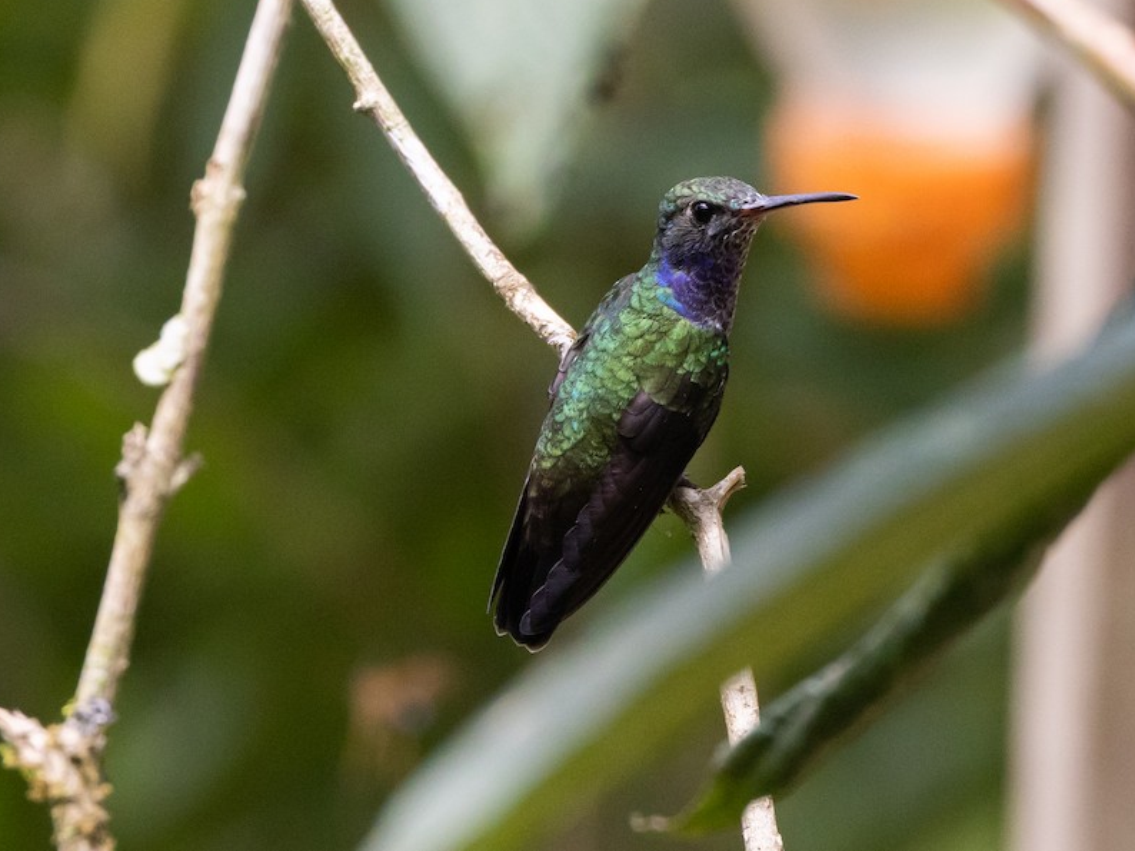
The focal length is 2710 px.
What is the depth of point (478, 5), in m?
0.222
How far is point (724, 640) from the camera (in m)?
0.235
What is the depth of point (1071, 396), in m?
0.244
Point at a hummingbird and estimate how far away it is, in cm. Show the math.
Location: (628, 405)
Edges: (515, 638), (742, 182)
Apparent span = √((742 - 515)² + (638 - 182)²) = 509 px
Actual span ≈ 8.0 cm
Depth = focal length · actual span / apparent span = 2710 · 8.0 / 509 = 42.6 cm
